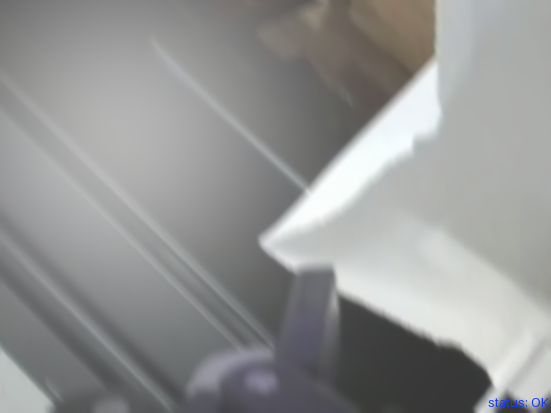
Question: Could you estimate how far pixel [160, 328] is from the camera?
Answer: It's 4.4 ft away.

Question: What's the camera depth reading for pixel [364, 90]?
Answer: Its depth is about 6.1 ft.

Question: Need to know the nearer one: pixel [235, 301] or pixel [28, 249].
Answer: That would be pixel [235, 301].

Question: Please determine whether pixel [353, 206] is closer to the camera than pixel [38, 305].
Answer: yes

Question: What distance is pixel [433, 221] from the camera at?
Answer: The camera is 0.8 ft from pixel [433, 221].

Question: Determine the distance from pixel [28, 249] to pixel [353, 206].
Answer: Looks like 4.5 ft.

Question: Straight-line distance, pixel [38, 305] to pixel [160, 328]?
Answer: Close to 1.1 ft.

